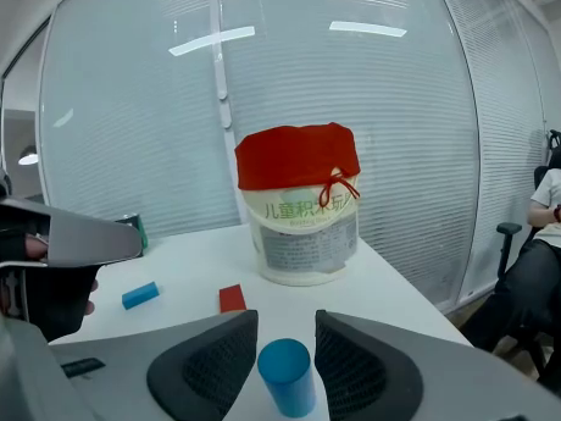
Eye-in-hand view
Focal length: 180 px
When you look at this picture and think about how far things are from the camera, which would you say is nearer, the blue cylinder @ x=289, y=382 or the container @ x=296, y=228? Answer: Closer: the blue cylinder
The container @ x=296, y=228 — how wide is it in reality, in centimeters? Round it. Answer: Probably around 14 centimeters.
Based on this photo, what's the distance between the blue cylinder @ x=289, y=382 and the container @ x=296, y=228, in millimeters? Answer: My estimate is 153 millimeters.
